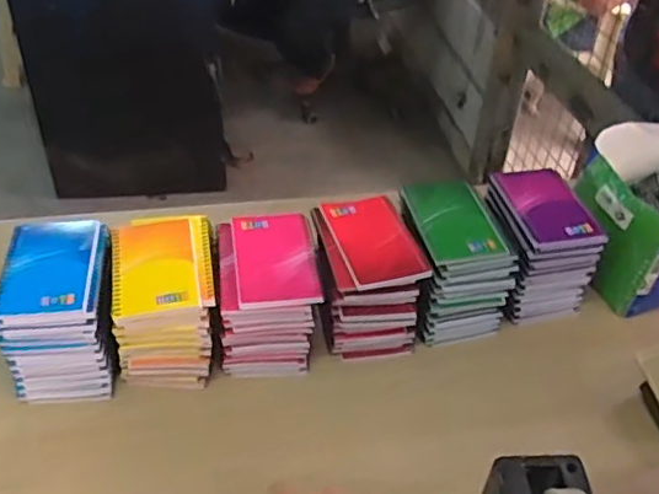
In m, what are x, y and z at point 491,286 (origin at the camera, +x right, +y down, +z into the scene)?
(0.180, 0.045, 0.772)

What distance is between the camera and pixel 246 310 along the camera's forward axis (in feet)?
2.260

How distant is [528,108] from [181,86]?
125.1cm

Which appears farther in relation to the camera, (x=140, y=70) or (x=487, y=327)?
(x=140, y=70)

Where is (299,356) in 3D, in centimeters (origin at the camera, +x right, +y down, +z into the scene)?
(-3.3, 12.2, 76.5)

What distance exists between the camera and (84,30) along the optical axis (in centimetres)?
237.7

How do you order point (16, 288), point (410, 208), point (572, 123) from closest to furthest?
point (16, 288) < point (410, 208) < point (572, 123)

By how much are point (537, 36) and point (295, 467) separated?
1790mm

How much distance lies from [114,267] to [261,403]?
22.2cm

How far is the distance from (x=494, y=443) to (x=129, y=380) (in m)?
0.408

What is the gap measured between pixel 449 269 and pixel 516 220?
0.387 feet

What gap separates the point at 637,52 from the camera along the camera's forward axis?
1670 mm

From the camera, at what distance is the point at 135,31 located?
8.024ft

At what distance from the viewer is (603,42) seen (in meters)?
1.923

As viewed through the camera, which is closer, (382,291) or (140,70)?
(382,291)

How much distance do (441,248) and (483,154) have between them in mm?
1961

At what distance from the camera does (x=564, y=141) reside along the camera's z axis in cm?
213.5

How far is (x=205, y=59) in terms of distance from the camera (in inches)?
100.31

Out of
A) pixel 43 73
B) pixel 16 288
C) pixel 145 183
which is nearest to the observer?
pixel 16 288

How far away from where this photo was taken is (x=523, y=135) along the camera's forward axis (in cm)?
237.3

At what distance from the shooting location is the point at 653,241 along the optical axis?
807 mm

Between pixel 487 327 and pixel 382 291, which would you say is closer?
pixel 382 291

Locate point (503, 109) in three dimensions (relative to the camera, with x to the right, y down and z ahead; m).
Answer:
(0.612, -0.482, 2.436)
